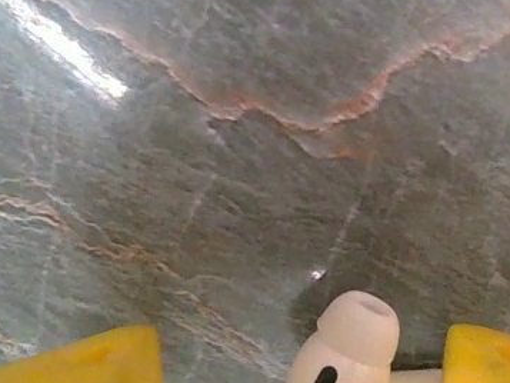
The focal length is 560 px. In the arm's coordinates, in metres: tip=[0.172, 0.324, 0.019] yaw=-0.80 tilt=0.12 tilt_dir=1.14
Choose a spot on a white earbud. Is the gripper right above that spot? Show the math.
White earbud: pixel (340, 377)
Going straight down, the gripper lands at: (302, 351)
Gap right in the picture: about 0.006 m
Gap up in the picture: about 0.001 m
Picture right, in the arm's axes = (cos(yaw), sin(yaw)) = (cos(-0.80), sin(-0.80)) = (0.697, -0.717)
Picture up, in the arm's axes = (-sin(yaw), cos(yaw)) = (0.717, 0.697)
Move = gap right * picture right + gap up * picture up = 0.006 * (0.697, -0.717) + 0.001 * (0.717, 0.697) = (0.005, -0.004) m
Goal = tip + move = (0.172, 0.324) + (0.005, -0.004) = (0.177, 0.320) m
Length of the move = sqrt(0.005^2 + (-0.004)^2) = 0.006 m
Lined up (within 0.02 m)? 0.006 < 0.02, so yes
